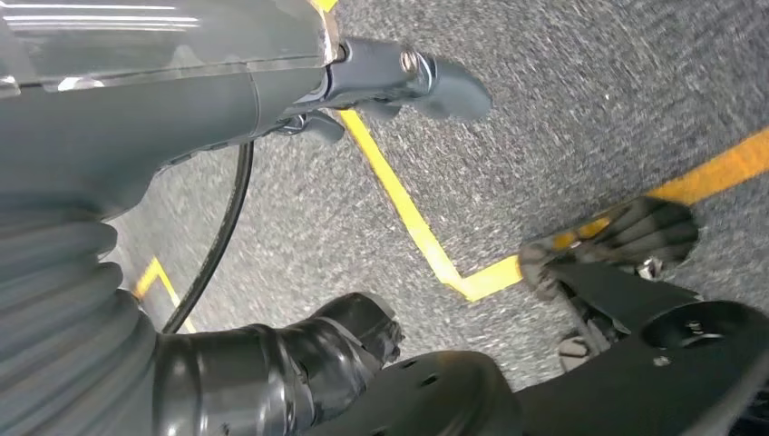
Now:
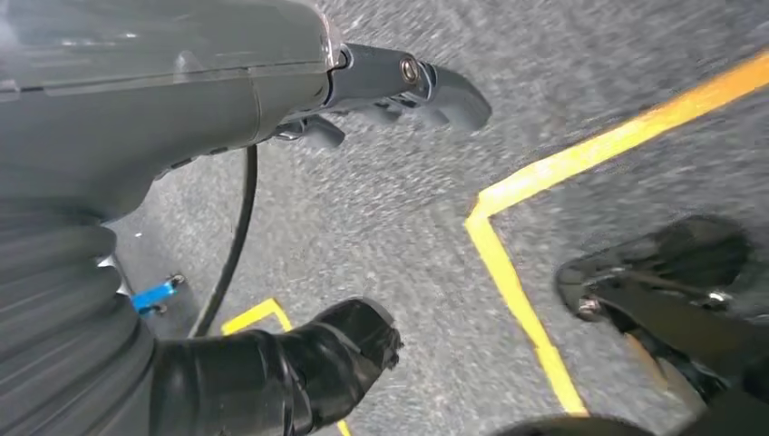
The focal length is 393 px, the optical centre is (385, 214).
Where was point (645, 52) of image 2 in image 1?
[518, 79]
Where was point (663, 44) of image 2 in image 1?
[531, 73]
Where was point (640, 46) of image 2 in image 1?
[514, 74]
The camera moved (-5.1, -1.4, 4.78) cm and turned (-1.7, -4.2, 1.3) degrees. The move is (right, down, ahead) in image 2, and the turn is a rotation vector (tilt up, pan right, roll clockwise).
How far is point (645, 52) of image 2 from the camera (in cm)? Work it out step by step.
Match in image 1: (518, 79)
Lens distortion: small
With the camera's turn undone = (518, 79) rotated by (1.7, 4.2, -1.3) degrees = (549, 58)
Shift in x = 549 - 645 = -96 px
Pixels from centre = 549 - 385 = 164 px
Depth = (focal length × move right - pixels from centre × move ahead) / shift = (393 × (-5.1) - 164 × 4.78) / (-96) = (-2004.3 - 783.92) / (-96) = -2788.22 / (-96) = 29.0 cm
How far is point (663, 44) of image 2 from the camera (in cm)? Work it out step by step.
Match in image 1: (531, 73)
Lens distortion: small
With the camera's turn undone = (531, 73) rotated by (1.7, 4.2, -1.3) degrees = (563, 51)
Shift in x = 563 - 663 = -100 px
Pixels from centre = 563 - 385 = 178 px
Depth = (focal length × move right - pixels from centre × move ahead) / shift = (393 × (-5.1) - 178 × 4.78) / (-100) = (-2004.3 - 850.84) / (-100) = -2855.14 / (-100) = 28.6 cm
